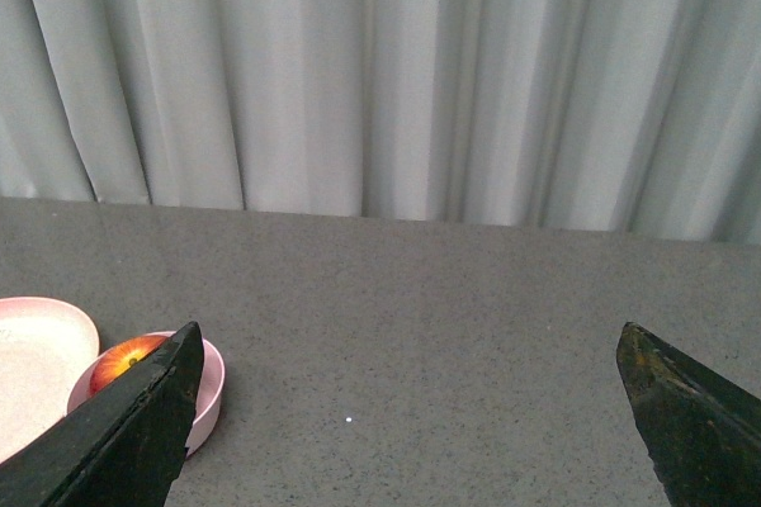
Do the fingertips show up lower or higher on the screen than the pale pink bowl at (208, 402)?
higher
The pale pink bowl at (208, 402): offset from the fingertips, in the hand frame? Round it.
left by 13 centimetres; down by 27 centimetres; forward by 21 centimetres
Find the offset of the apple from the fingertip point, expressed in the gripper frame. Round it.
left by 20 centimetres; down by 24 centimetres; forward by 24 centimetres
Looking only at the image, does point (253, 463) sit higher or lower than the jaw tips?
lower
